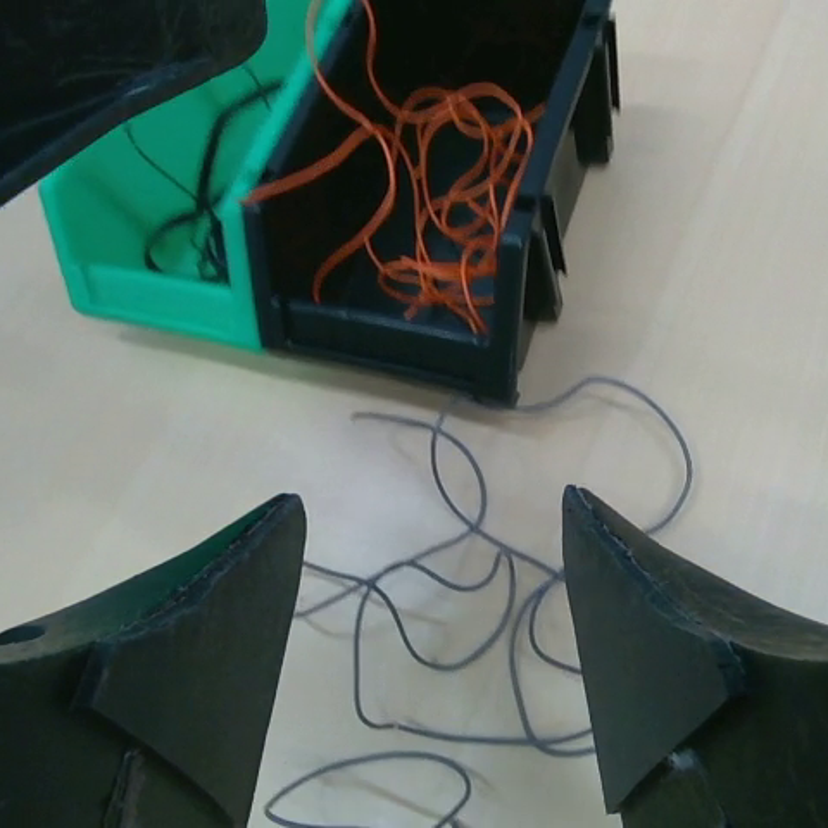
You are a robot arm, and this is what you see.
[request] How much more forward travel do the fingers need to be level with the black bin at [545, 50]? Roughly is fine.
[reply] It's 26 cm.
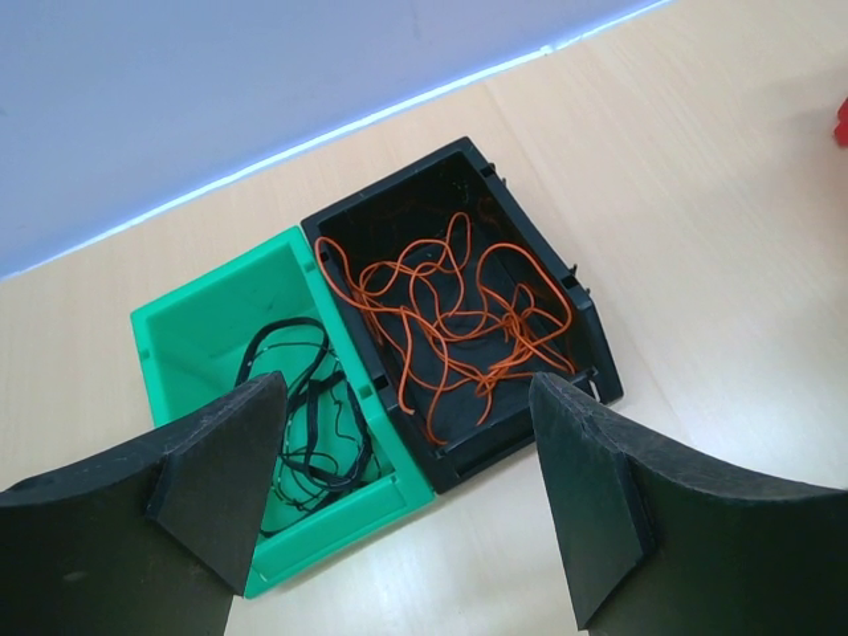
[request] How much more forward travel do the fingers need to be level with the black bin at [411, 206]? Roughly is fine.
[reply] It's 19 cm.
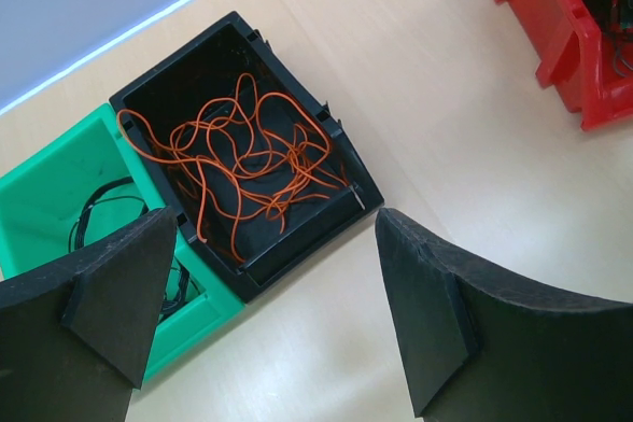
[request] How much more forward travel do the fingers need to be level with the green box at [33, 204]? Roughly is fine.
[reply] It's 11 cm.
